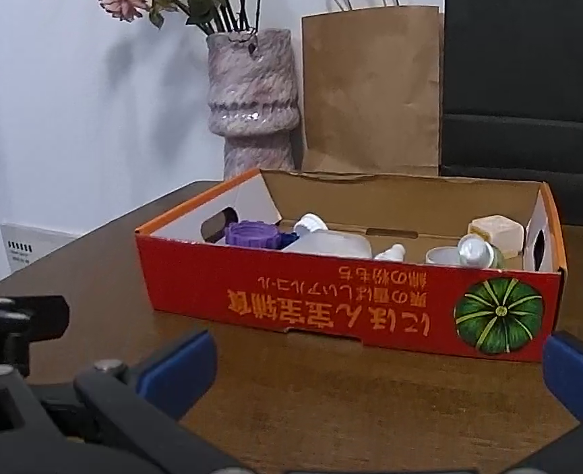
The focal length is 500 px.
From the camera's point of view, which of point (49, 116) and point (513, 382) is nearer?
point (513, 382)

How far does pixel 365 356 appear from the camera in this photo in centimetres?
34.5

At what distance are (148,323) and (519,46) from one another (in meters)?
0.496

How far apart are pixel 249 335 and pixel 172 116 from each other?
62.1 cm

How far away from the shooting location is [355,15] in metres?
0.643

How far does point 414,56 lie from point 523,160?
20.0 cm

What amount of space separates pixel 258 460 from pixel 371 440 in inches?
2.54

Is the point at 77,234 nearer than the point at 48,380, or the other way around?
the point at 48,380

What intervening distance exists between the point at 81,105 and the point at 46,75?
14.5cm

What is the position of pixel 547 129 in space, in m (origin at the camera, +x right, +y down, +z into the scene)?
(0.298, -0.128, 0.526)

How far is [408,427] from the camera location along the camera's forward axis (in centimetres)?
27.3

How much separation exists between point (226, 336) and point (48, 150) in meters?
0.921

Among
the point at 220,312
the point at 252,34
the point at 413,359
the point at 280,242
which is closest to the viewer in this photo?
the point at 413,359

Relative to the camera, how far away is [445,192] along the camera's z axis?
0.516 meters

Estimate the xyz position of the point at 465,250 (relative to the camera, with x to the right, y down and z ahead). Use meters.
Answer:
(0.104, 0.009, 0.290)

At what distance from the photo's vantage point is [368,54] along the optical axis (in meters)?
0.644

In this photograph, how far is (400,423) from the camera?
0.276 metres

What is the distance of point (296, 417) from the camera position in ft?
0.957

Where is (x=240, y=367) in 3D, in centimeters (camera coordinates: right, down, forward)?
(-3.8, 9.2, 34.6)

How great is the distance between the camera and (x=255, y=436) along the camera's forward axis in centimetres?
27.9

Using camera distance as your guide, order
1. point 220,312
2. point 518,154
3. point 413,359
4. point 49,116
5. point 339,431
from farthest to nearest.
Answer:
point 49,116 > point 518,154 > point 220,312 > point 413,359 > point 339,431

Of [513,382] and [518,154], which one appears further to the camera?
[518,154]

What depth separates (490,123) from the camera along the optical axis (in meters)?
0.557
